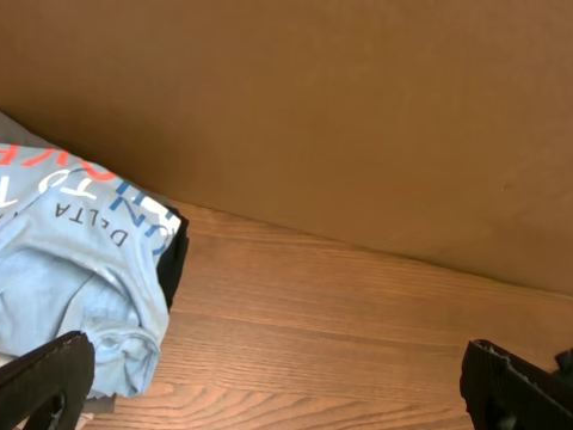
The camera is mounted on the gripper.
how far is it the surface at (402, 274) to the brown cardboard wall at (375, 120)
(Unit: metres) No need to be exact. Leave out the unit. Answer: 0.39
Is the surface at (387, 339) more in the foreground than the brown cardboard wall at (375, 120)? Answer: No.
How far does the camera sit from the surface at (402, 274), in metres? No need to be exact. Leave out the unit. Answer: 0.72
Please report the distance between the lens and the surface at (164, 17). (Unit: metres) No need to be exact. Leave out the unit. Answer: 0.31
